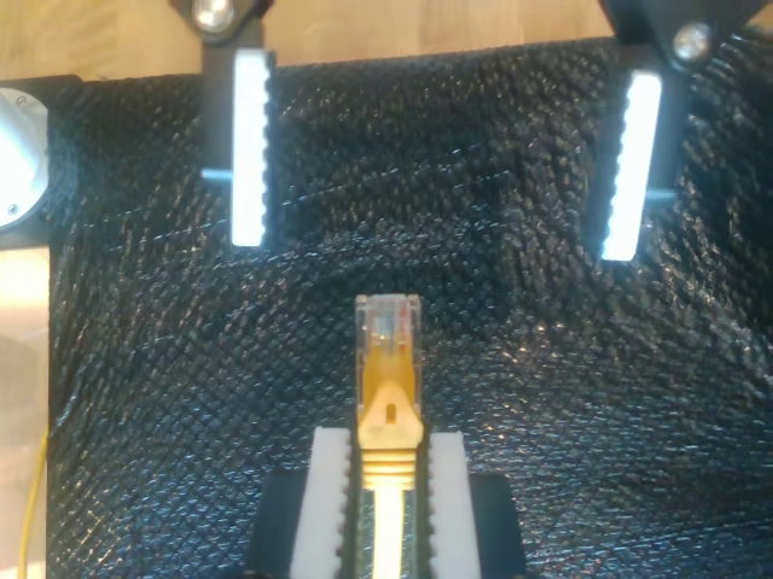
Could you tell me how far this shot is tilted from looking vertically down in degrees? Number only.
13
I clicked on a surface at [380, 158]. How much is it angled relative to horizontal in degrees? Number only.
4
